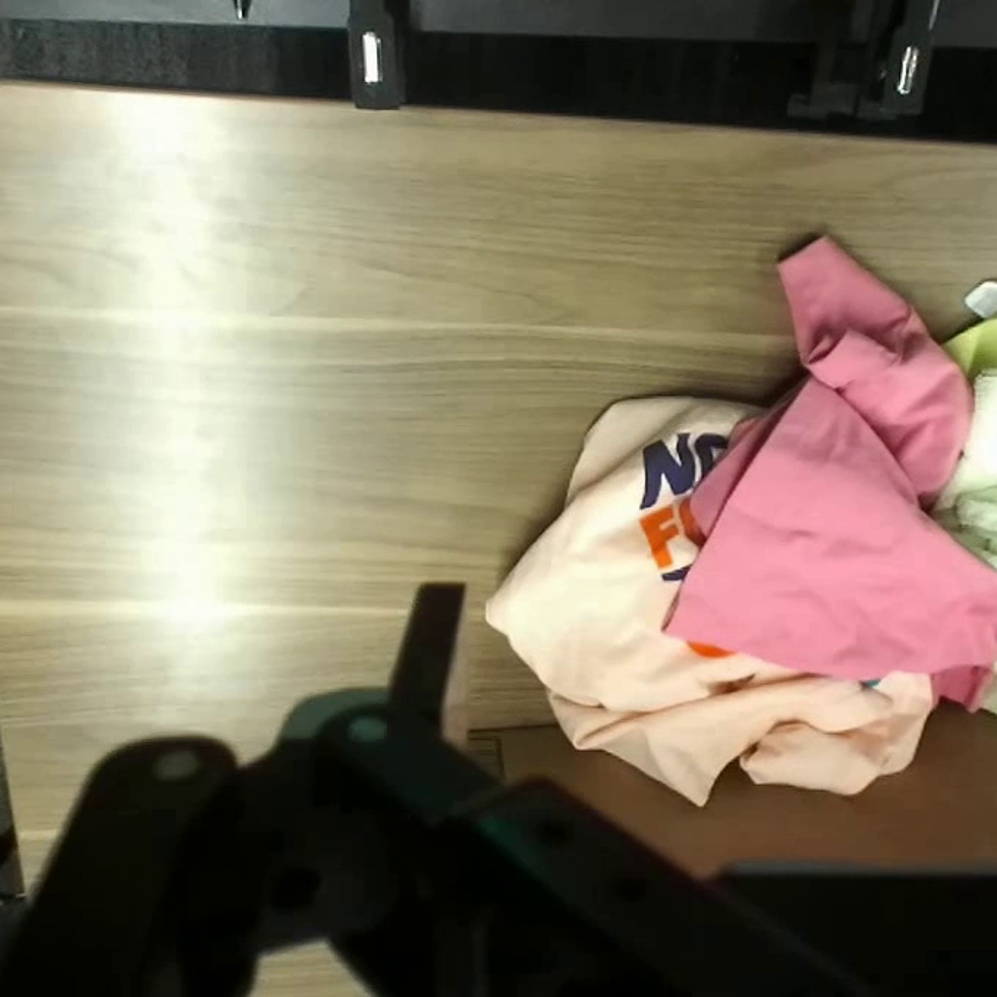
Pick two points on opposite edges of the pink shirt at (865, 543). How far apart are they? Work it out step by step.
True size ≈ 19.4 cm
Edges: (829, 673), (925, 328)
Size in the image = sqrt((925 - 829)^2 + (673 - 328)^2) = 358 px
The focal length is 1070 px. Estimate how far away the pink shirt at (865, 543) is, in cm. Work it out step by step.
Distance from the camera = focal length * true size / size in the image = 1070 * 19.4 / 358 = 58.0 cm
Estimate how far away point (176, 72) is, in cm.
118.2
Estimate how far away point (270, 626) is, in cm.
63.1
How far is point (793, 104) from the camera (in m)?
0.554
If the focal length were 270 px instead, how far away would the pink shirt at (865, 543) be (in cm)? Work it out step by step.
Distance from the camera = focal length * true size / size in the image = 270 * 19.4 / 358 = 14.6 cm
